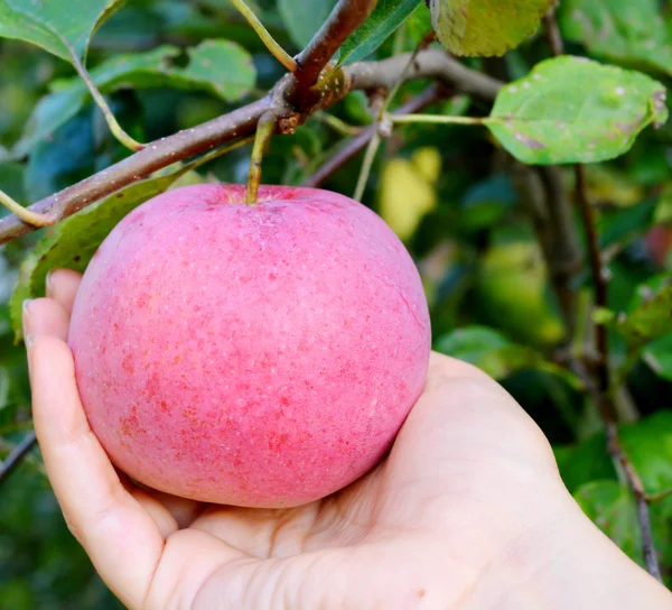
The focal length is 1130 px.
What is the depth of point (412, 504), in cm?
26.2
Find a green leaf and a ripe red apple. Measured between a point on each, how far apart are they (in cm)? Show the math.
Green leaf: pixel (143, 74), depth ≈ 32.9 cm
Ripe red apple: pixel (251, 343), depth ≈ 24.8 cm
Difference in the image plane ≈ 8.4 cm
Depth difference = 32.9 - 24.8 = 8.1 cm
Total distance = sqrt(difference in the image plane^2 + depth difference^2) = sqrt(8.4^2 + 8.1^2) = 11.7 cm
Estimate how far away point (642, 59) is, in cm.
36.5
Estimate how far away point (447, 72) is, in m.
0.319
